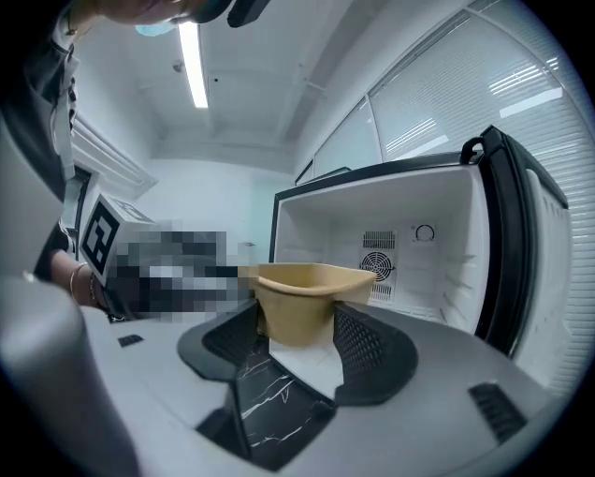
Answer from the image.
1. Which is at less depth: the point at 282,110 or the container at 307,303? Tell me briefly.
Looks like the container at 307,303.
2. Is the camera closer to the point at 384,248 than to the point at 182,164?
Yes.
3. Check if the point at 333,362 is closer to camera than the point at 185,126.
Yes.
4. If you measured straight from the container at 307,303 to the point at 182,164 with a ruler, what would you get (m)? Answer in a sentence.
I'd say 3.2 meters.
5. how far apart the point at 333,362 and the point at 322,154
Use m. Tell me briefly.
approx 1.9 meters
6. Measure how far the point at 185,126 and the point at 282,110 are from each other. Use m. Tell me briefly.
Roughly 2.0 meters.
